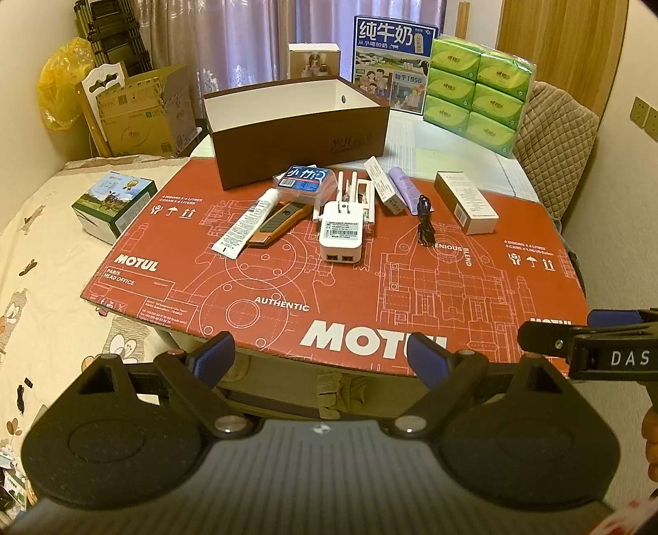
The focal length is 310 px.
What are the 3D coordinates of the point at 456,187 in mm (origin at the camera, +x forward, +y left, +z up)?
(495, -239, 130)

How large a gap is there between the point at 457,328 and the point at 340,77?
25.46 inches

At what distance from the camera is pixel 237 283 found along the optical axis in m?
0.392

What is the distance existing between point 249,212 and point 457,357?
41.7 cm

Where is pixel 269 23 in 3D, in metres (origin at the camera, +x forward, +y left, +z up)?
(1.326, 0.288, 1.331)

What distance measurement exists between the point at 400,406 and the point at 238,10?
1.990 metres

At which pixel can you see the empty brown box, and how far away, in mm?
(296, 136), 509 mm

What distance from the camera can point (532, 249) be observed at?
0.444m

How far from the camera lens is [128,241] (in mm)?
441

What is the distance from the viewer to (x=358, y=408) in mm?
635

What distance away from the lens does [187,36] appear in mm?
1388

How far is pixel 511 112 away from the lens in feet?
1.871

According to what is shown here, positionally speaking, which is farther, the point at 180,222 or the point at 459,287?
the point at 180,222

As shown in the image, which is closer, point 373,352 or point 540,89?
point 373,352

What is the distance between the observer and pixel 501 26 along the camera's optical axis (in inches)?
23.11

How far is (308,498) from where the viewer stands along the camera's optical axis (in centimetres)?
4.0

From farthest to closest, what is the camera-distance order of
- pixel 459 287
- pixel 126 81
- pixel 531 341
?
pixel 126 81 → pixel 459 287 → pixel 531 341

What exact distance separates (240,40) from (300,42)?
36.8cm
